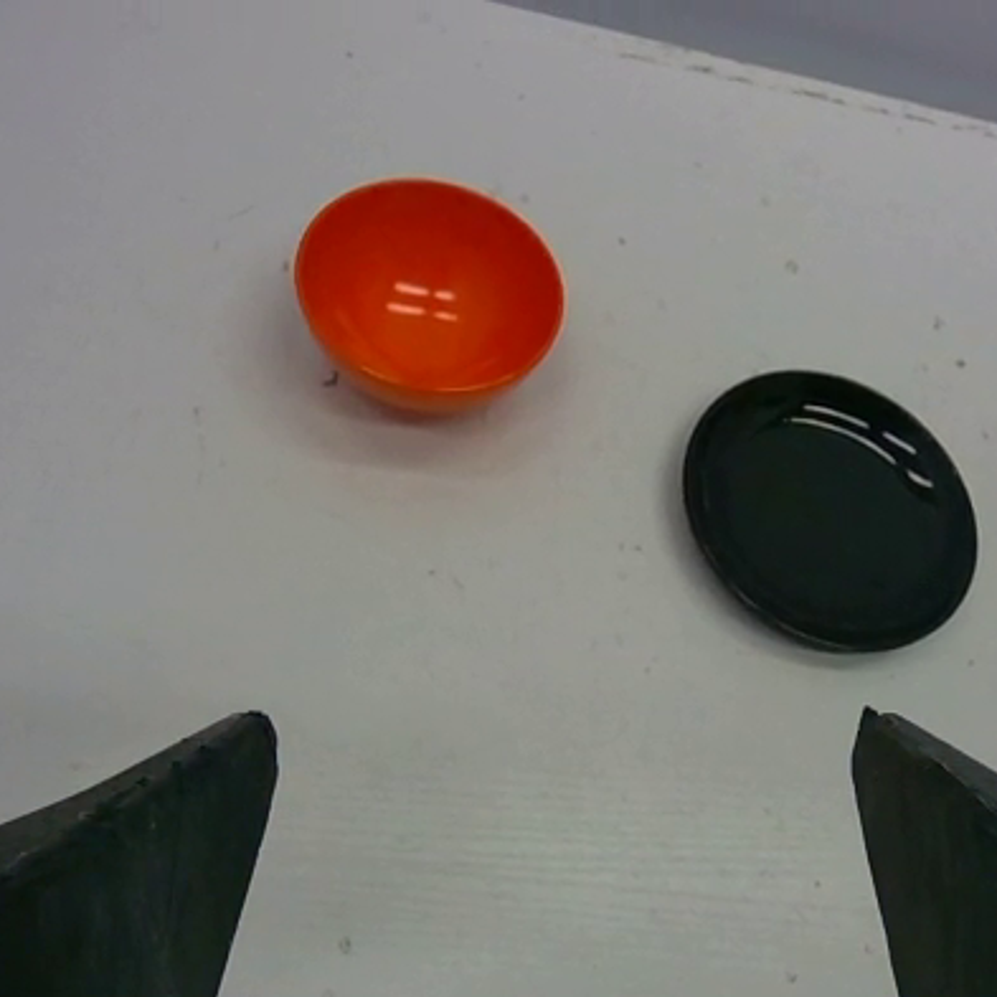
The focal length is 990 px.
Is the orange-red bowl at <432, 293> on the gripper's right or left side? Left, I think.
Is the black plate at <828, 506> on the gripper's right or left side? Right, I think.
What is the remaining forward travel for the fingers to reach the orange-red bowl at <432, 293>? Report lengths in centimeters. The orange-red bowl at <432, 293> is 32.8 cm ahead.
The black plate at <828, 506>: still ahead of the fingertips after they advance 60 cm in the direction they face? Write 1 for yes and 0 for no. 0
